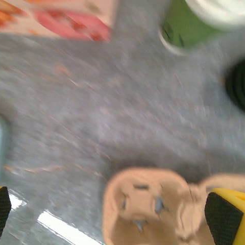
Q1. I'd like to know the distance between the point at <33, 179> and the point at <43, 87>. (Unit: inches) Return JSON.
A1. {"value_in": 4.9}

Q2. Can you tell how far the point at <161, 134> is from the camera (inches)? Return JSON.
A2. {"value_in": 11.4}

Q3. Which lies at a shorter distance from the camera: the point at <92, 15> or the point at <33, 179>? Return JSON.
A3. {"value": "point at <92, 15>"}

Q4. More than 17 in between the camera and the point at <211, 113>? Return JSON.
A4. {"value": false}

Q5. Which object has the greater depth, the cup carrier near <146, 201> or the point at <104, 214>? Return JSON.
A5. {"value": "cup carrier near <146, 201>"}

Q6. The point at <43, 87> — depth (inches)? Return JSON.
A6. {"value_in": 10.4}

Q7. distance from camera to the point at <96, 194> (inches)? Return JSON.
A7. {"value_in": 10.6}

